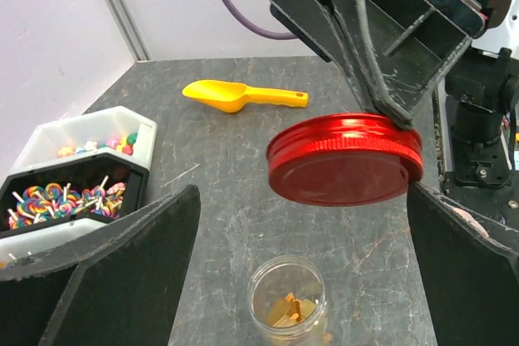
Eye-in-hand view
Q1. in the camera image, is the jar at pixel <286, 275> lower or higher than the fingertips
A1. The jar at pixel <286, 275> is lower in the camera image.

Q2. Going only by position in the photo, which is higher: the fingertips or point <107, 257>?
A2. The fingertips are higher in the photo.

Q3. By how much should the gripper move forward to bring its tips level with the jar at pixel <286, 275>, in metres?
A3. I'd say 0.036 metres.

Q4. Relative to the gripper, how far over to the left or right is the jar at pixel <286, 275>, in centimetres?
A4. 1.5 centimetres to the left, roughly.

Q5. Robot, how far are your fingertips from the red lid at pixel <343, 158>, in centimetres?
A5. Around 3.3 centimetres to the red lid at pixel <343, 158>.

